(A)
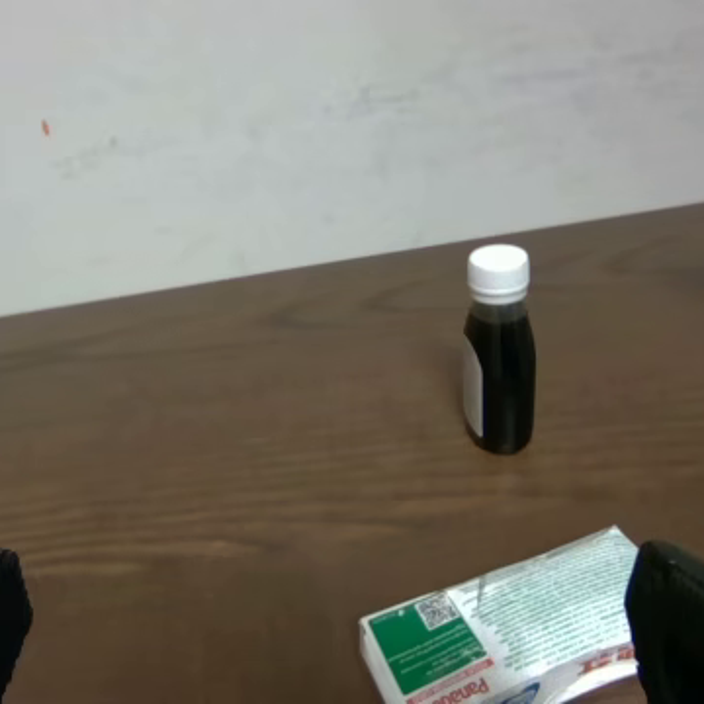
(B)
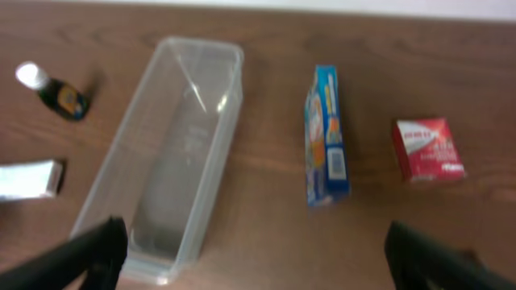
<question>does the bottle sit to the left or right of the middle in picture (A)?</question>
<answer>right</answer>
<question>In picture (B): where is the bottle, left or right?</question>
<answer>left</answer>
